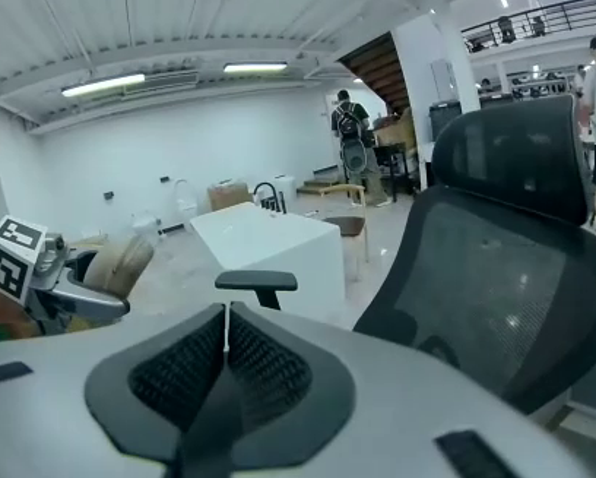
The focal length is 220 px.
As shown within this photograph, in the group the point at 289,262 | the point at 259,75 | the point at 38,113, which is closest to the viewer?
the point at 289,262

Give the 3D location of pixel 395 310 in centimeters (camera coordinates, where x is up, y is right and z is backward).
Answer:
(-18.2, 24.7, -57.1)

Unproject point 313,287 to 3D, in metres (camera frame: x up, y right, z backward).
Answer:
(-0.304, 0.101, -1.451)

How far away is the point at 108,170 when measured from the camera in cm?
298.2

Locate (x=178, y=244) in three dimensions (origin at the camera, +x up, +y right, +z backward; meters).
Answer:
(-0.152, -1.938, -3.323)

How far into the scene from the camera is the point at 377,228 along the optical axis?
9.160 ft

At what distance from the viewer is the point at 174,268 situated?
8.305 feet

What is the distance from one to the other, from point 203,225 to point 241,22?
276.8cm

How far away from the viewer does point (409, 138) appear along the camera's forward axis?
3534 millimetres

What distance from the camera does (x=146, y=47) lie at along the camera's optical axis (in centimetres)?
170.9

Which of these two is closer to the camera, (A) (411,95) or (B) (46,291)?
(B) (46,291)

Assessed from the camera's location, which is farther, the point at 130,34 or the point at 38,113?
the point at 38,113

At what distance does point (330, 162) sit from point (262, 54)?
11.316ft

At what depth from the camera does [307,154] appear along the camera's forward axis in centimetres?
546.5

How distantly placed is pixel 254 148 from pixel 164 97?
7.356 feet

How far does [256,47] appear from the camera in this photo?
8.432ft

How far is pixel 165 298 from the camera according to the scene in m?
1.925

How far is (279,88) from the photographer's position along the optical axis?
4580mm

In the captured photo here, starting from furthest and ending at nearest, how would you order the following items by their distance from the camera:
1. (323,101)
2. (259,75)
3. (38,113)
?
(323,101)
(259,75)
(38,113)

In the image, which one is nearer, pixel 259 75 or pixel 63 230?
pixel 63 230

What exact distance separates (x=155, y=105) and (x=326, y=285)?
14.261 feet

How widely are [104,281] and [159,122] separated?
4.529m

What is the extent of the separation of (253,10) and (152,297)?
3.631 metres
